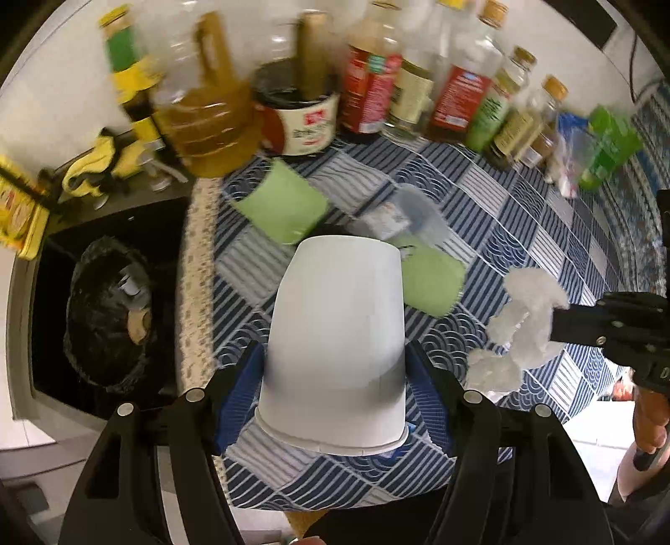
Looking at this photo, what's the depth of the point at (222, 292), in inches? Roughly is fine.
10
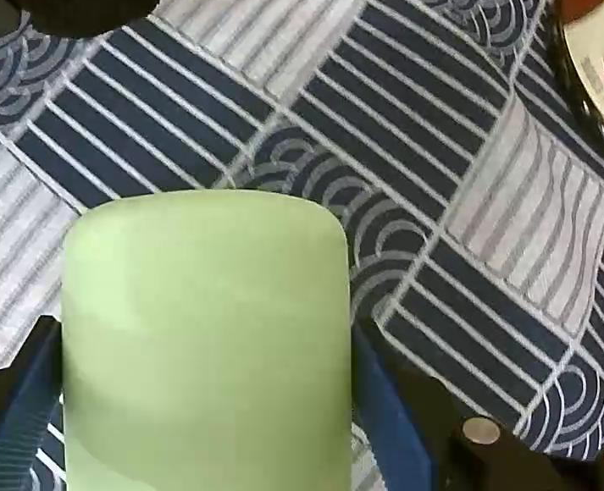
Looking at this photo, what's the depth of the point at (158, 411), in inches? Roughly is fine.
3
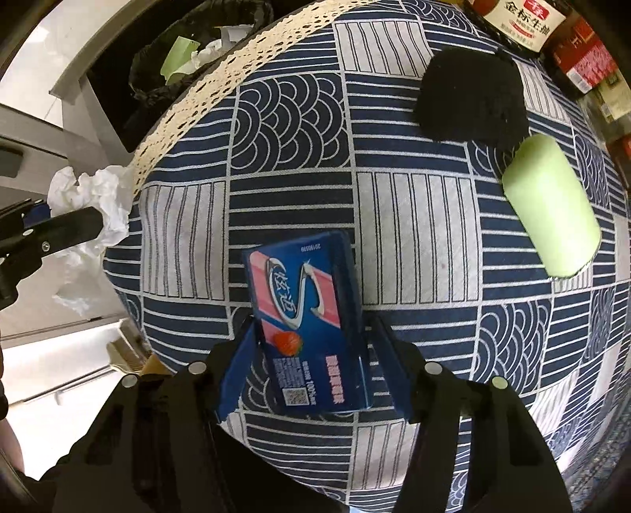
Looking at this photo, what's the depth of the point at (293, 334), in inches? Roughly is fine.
4
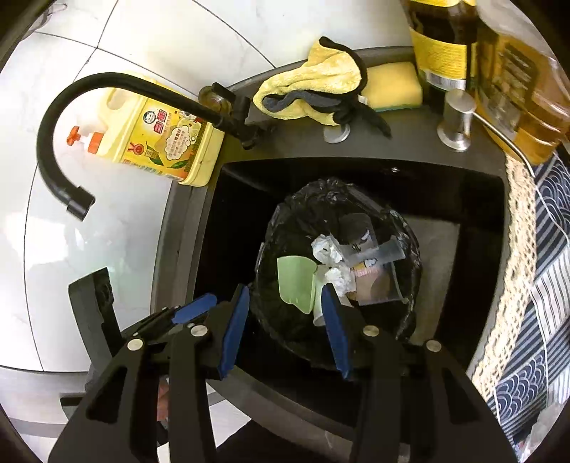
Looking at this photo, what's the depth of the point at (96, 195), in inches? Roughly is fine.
10
